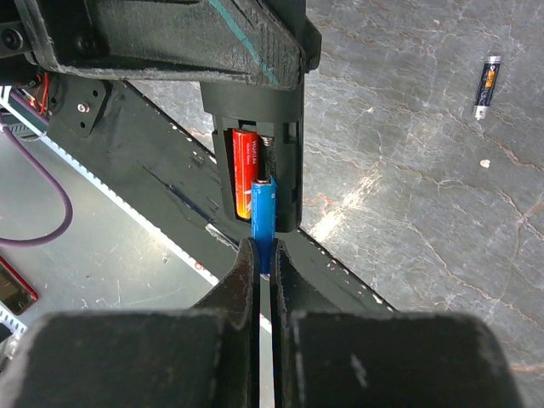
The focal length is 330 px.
i need the depth for the point at (435, 77)
Report lengths in millimeters. No need to be exact. Number only.
=> 247
Who's farther from the camera here, the point at (51, 150) or the point at (113, 298)?
=> point at (113, 298)
Any idea how far the point at (113, 298) is from the point at (224, 128) (millimeters)? No need to be exact. Number only.
=> 409
Work out how far the point at (224, 128) is from the camera's viewpoint. Report lengths in millimeters. No need to be exact. Number only.
=> 129
Along the viewing direction, how far away is the point at (112, 127) (millimeters)? No need to be exact. Number only.
=> 346
